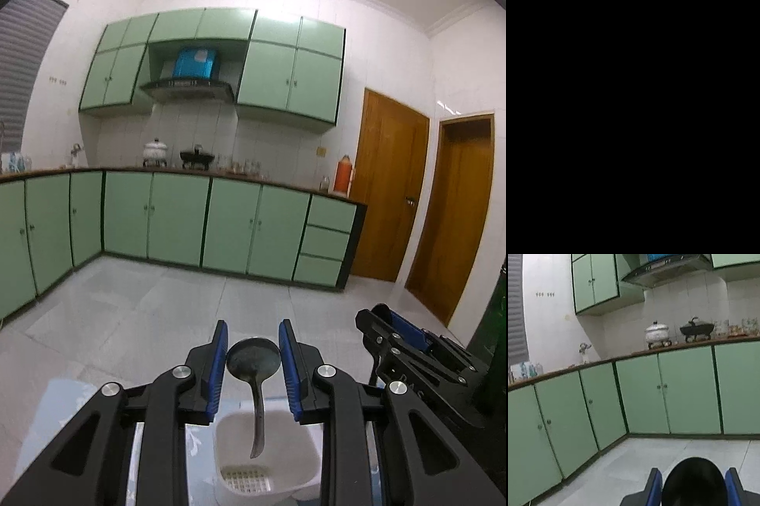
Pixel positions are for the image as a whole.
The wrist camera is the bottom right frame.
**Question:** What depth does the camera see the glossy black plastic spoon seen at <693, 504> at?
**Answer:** 10 centimeters.

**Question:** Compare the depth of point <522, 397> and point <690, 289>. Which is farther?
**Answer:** Point <690, 289>.

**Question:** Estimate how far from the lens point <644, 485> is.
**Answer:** 132 centimeters.

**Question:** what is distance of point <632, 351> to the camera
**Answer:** 266 centimeters.

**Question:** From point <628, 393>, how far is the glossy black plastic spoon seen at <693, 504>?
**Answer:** 204 centimeters.

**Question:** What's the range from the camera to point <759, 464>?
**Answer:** 120 centimeters.

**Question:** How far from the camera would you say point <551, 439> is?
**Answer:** 151 centimeters.

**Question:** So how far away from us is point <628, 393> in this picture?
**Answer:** 214 centimeters.

